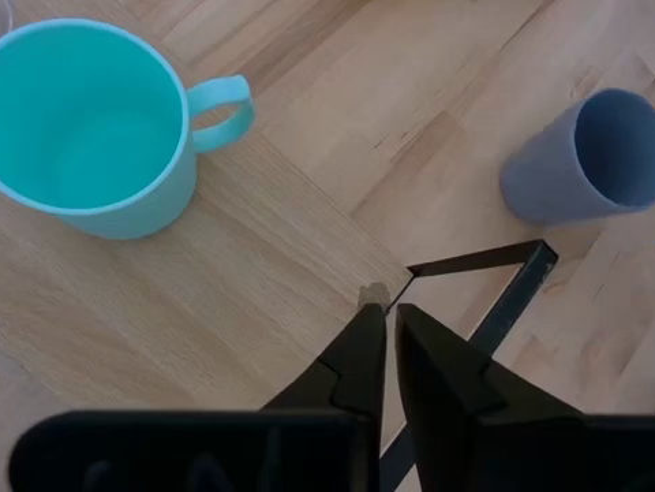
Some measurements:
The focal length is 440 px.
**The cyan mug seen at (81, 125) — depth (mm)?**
257

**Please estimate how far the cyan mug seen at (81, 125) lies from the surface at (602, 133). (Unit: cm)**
37.1

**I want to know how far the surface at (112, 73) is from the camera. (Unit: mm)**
229

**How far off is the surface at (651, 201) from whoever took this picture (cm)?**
29.1

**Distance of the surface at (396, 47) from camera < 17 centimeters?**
no

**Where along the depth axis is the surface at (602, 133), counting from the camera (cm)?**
34.2

